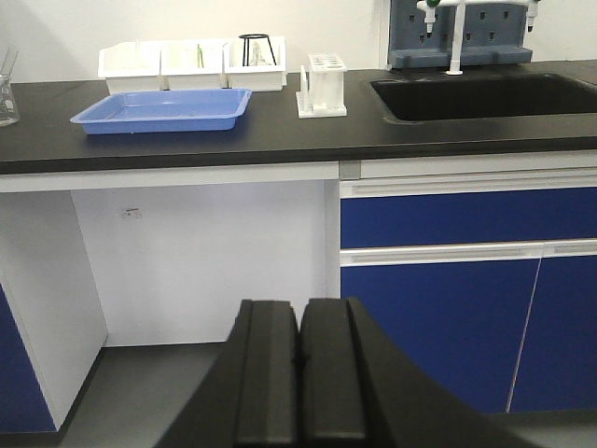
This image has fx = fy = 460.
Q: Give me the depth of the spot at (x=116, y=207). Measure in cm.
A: Maybe 122.7 cm.
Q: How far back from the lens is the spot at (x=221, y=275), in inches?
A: Roughly 52.1 in.
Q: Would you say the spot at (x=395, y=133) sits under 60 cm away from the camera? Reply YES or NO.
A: NO
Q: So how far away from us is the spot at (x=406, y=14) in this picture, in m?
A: Depth: 1.341 m.
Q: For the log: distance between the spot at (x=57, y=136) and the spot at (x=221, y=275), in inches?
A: I get 23.6 in.
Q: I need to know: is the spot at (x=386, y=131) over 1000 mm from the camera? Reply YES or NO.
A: NO
